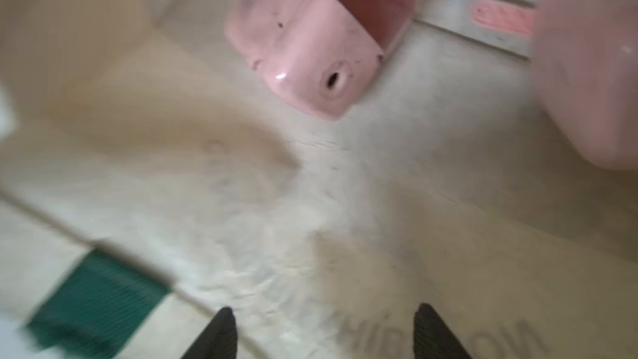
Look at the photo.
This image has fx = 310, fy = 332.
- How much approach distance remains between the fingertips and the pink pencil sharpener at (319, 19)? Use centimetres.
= 5.9
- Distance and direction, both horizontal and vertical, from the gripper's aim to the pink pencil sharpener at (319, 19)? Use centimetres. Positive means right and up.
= (+0.1, +7.8)
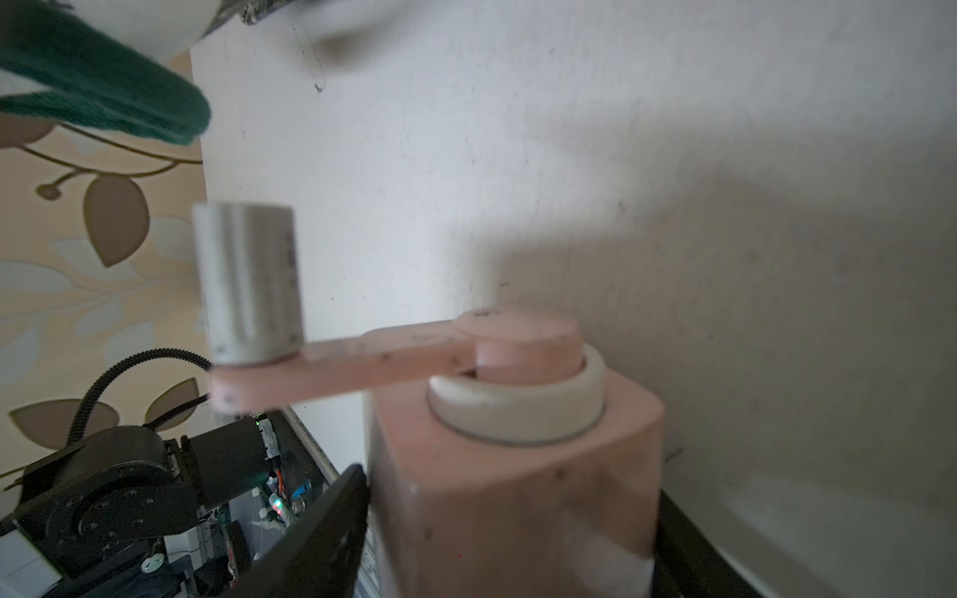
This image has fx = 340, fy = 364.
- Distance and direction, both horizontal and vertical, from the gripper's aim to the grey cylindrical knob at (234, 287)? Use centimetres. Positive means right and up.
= (-4.0, +6.5)
